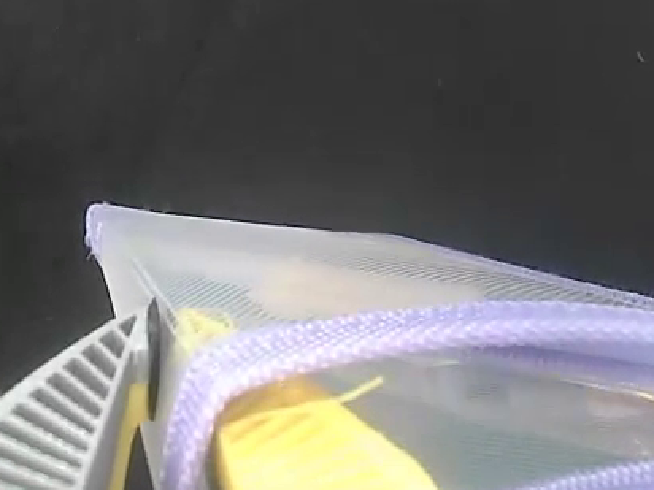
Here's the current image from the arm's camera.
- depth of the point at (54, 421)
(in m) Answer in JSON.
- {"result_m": 0.100}
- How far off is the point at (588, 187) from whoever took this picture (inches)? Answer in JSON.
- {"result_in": 14.0}
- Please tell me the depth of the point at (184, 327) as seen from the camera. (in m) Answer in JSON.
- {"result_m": 0.124}
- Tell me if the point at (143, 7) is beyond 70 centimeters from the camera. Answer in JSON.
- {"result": false}
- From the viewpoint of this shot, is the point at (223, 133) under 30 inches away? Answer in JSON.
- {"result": true}
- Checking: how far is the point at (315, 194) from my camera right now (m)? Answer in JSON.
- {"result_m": 0.325}
